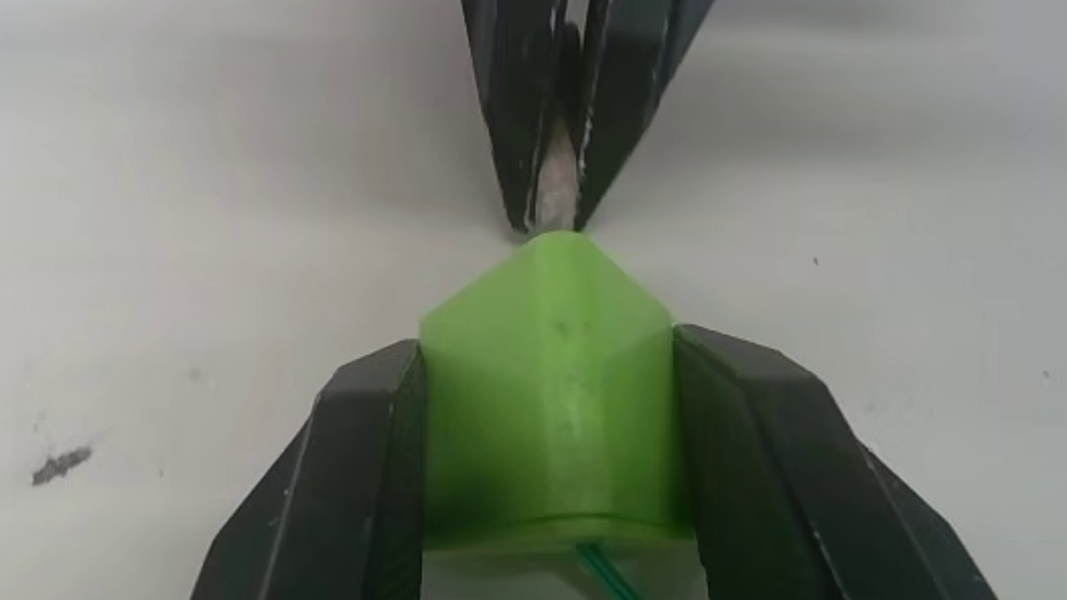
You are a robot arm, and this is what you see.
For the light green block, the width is 2.8 centimetres.
